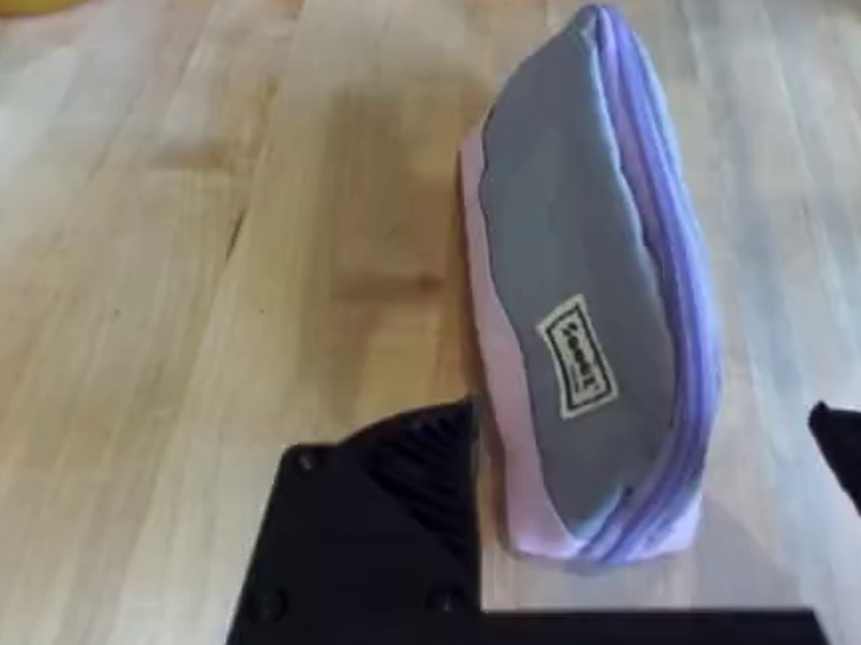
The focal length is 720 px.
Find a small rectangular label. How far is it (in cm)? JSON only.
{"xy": [586, 378], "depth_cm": 22.1}
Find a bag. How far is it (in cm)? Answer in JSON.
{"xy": [596, 318], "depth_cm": 22.0}
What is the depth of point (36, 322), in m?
0.270
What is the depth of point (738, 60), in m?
0.407
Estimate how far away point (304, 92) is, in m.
0.346
